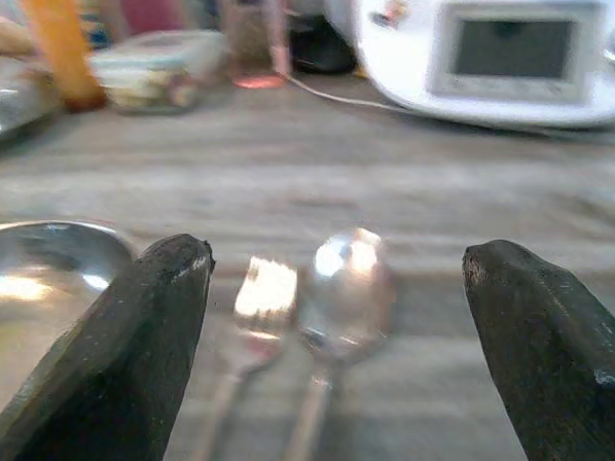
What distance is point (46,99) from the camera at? roughly 41.7 cm
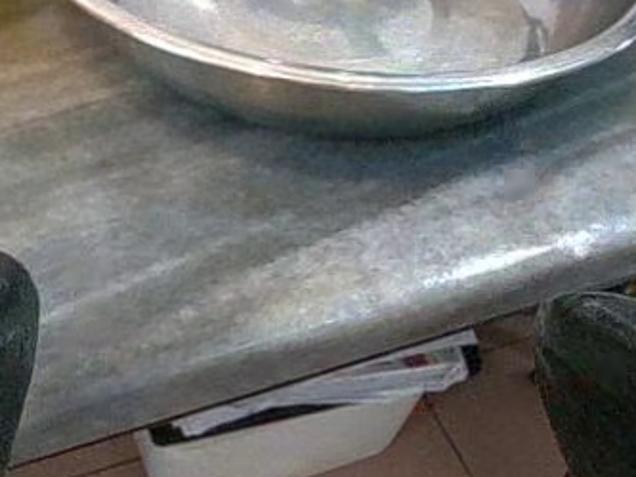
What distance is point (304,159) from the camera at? roughly 17.7 cm
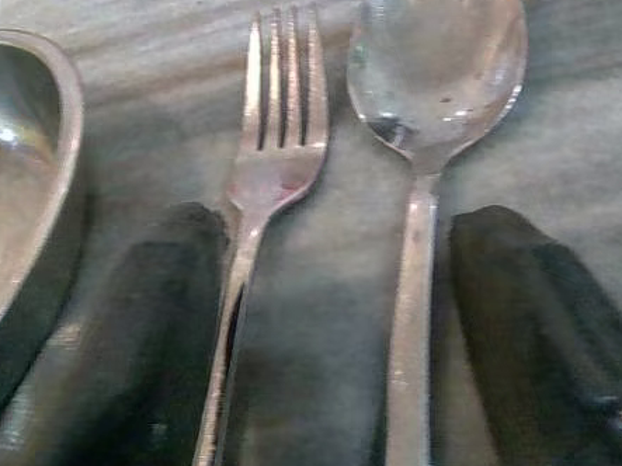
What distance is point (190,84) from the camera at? roughly 16.9 cm
